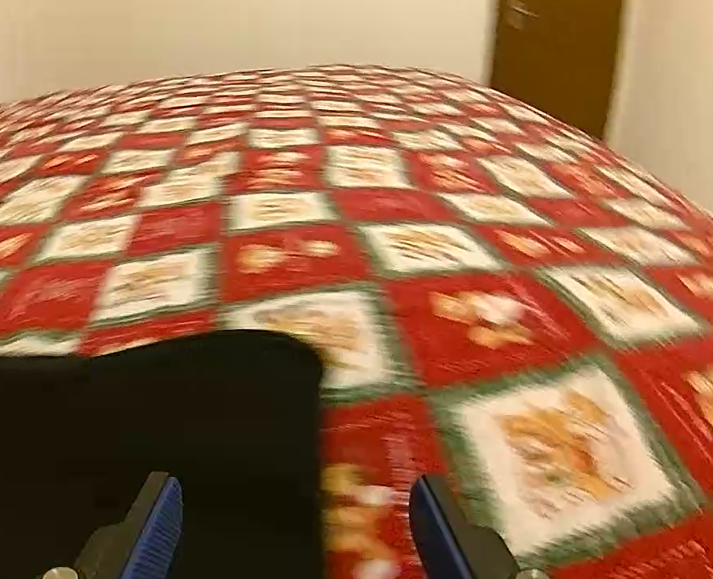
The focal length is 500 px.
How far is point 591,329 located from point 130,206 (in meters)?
0.408

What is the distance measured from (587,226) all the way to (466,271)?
184 mm

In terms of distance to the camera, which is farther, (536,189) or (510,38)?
(510,38)

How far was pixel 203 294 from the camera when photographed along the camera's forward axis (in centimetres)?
29.3

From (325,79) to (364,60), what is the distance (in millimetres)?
1263

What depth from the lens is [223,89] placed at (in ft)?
3.448

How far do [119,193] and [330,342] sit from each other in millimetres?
355

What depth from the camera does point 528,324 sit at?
246mm

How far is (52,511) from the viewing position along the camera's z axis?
14.2cm

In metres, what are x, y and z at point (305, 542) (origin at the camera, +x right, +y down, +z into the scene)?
(-0.015, 0.080, 0.141)

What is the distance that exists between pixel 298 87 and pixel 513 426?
3.519ft

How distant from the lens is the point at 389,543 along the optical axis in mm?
150

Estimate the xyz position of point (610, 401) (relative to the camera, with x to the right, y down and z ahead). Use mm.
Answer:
(110, 44, 187)

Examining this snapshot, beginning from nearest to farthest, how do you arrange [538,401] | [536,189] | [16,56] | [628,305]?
[538,401] < [628,305] < [536,189] < [16,56]

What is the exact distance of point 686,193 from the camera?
2.176m

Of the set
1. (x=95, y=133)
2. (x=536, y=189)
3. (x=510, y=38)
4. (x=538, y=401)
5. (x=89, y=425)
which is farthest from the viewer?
(x=510, y=38)

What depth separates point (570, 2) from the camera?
7.465 feet

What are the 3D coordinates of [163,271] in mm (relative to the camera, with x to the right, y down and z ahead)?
(-134, -15, 327)

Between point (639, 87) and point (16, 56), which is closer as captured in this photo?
point (16, 56)

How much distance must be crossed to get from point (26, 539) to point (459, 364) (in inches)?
7.76

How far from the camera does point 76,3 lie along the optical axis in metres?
1.824

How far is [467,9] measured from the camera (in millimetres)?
2256

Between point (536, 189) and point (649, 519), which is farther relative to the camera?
point (536, 189)
